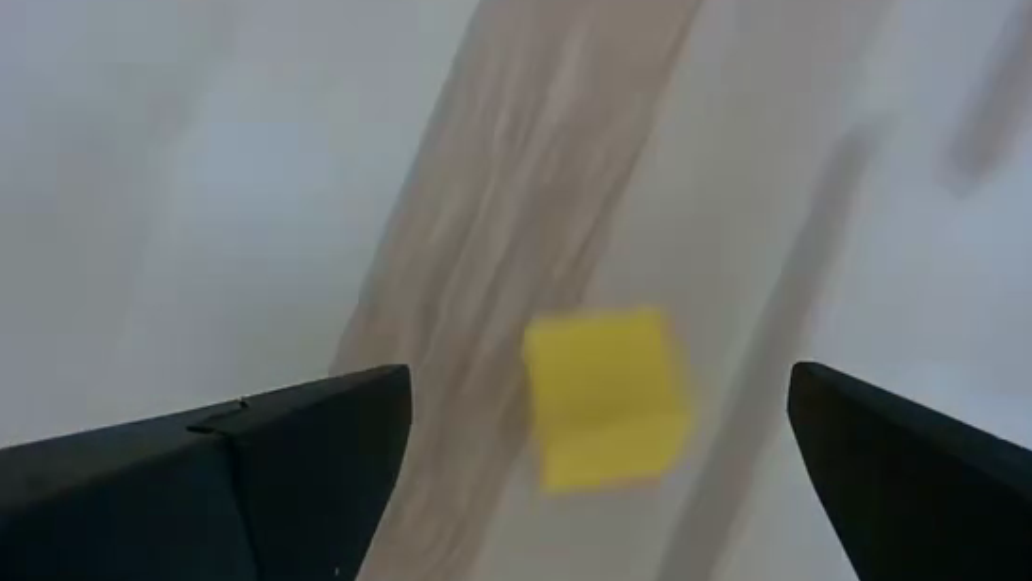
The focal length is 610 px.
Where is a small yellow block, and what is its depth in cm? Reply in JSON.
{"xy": [608, 385], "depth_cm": 14.1}
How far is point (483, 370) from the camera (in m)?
0.144
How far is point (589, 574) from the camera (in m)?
0.152
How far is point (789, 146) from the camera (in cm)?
15.3
